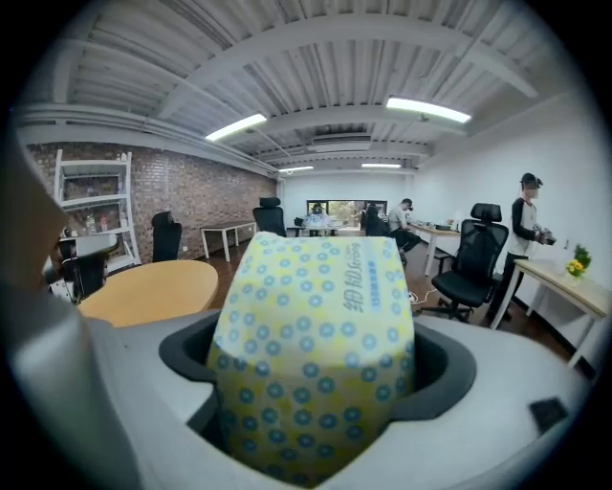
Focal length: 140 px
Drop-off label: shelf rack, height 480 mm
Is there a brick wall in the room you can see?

Yes, on the left.

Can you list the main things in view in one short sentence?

I can see a patterned soft pack, tables, black office chairs, a white shelf rack, yellow flowers, ceiling lights and a few people.

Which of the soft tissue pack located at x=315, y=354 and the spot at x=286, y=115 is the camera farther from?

the spot at x=286, y=115

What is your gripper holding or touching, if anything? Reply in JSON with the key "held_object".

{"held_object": "yellow and white soft pack with blue ring pattern"}

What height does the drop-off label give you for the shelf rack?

The label gives a height of 480 mm.

